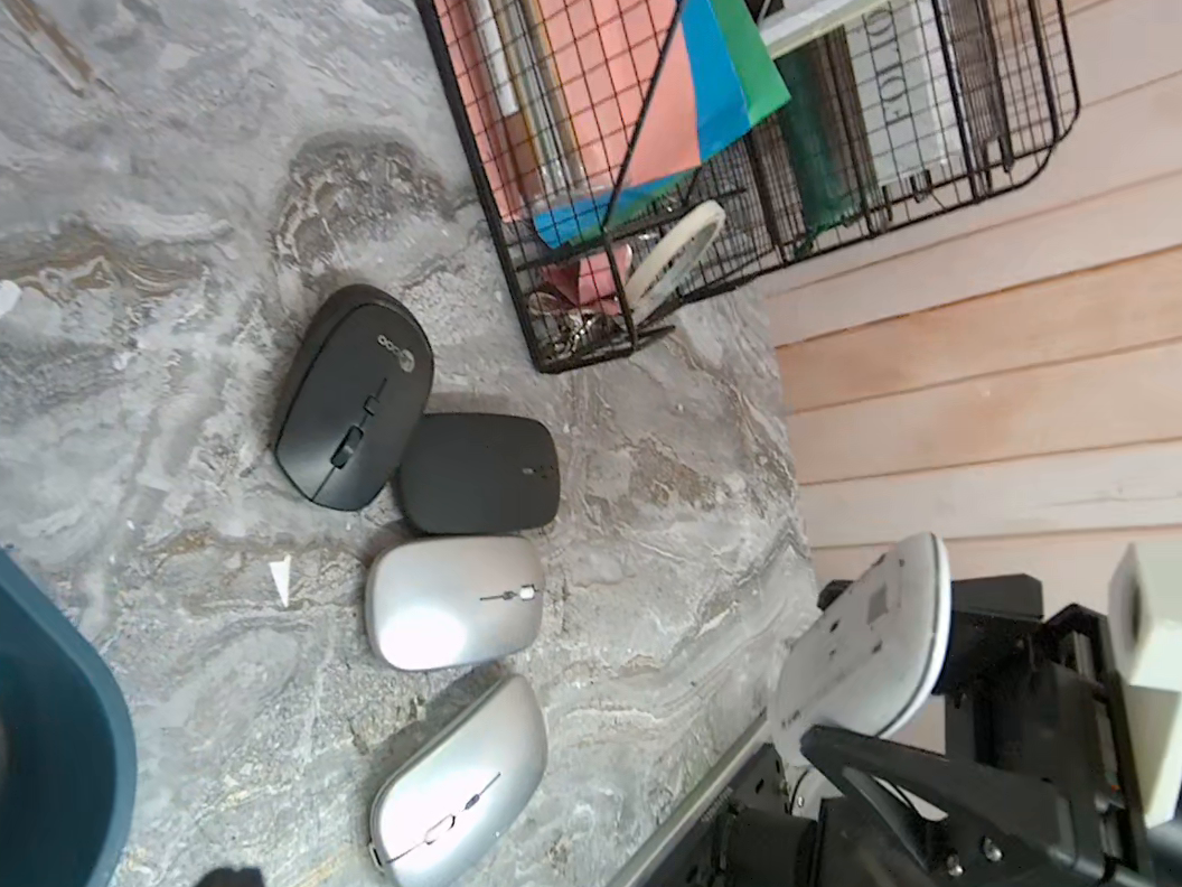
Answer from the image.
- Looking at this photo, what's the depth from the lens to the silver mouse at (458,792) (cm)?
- Roughly 33.8 centimetres from the viewpoint.
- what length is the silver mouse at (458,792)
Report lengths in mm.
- Approximately 102 millimetres.
